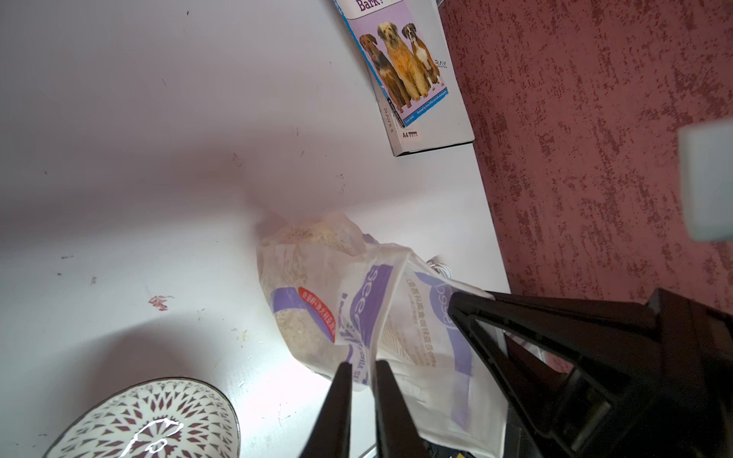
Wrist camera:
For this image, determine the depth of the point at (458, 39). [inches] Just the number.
24.1
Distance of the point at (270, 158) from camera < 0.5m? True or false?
true
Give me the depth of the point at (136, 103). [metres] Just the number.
0.248
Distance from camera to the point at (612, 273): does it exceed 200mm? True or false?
true
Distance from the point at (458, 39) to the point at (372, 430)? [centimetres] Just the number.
75.1
